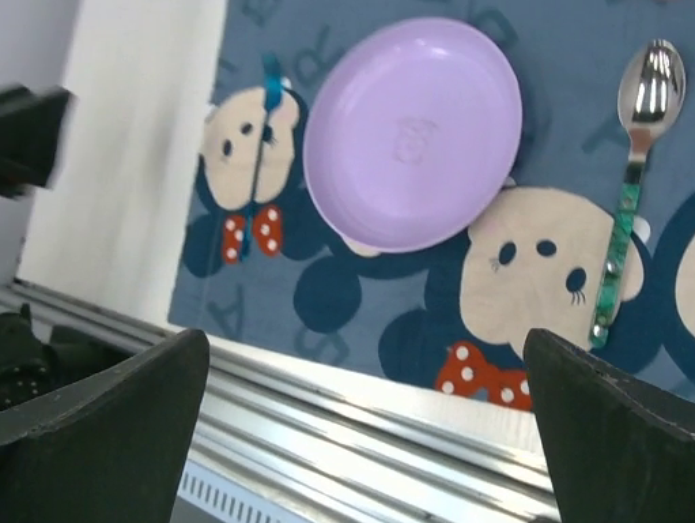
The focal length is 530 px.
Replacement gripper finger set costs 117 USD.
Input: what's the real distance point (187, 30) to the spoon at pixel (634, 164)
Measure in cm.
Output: 53.1
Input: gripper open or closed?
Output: The gripper is open.
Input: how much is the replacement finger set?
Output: 117 USD
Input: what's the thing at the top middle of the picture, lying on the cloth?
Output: a light purple plate
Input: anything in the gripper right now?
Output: No, there's nothing between the fingers.
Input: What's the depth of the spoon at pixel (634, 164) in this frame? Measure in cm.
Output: 36.1
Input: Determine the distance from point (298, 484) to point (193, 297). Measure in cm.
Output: 22.5
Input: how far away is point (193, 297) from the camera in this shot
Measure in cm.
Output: 58.1
